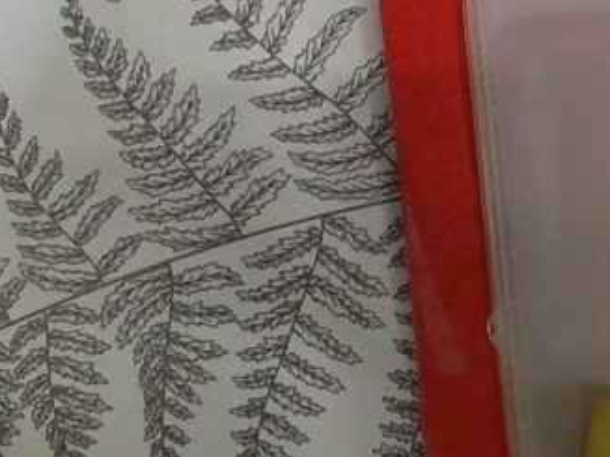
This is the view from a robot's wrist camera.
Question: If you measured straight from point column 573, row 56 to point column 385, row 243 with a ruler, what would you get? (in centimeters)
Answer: 3.8 cm

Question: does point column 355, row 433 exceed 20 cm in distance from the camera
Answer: no

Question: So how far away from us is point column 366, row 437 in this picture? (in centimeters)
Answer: 10.7 cm

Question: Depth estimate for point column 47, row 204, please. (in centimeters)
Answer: 10.4 cm

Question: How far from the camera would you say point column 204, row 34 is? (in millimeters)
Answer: 106 mm

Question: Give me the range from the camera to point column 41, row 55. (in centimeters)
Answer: 10.4 cm

